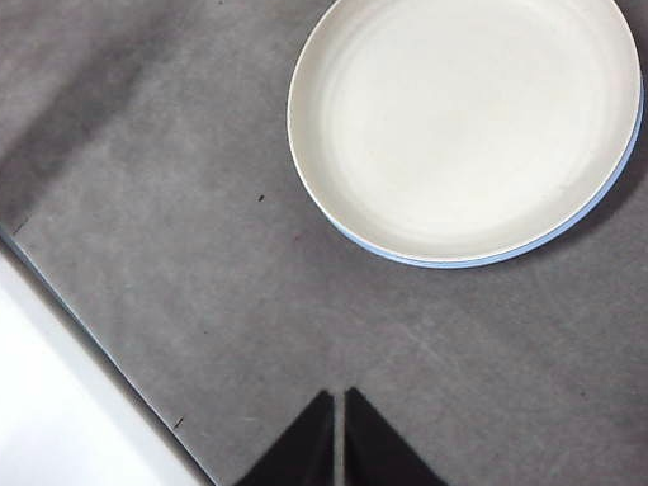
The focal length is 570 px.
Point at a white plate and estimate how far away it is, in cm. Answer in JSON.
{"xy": [466, 111], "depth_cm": 35.7}
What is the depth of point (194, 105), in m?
0.436
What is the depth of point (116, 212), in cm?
43.1
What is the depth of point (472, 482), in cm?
30.1
